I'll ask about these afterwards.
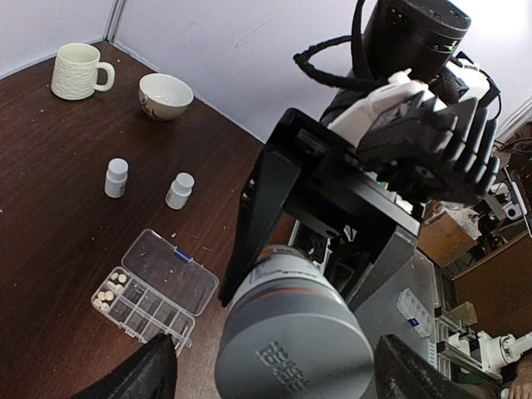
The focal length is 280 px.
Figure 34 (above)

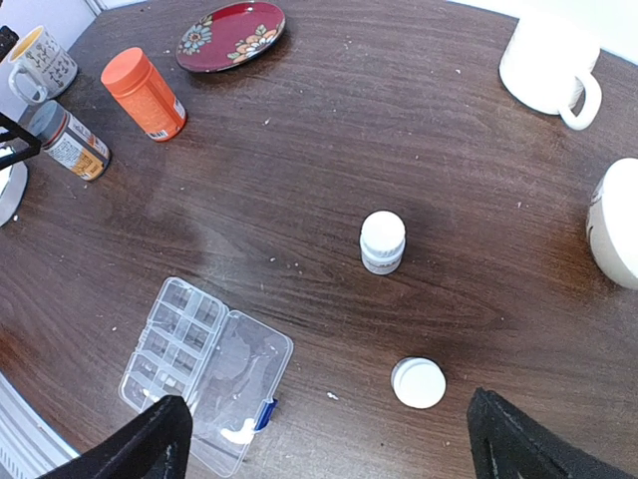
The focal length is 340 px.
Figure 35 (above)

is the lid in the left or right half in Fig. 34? left
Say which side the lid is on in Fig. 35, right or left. left
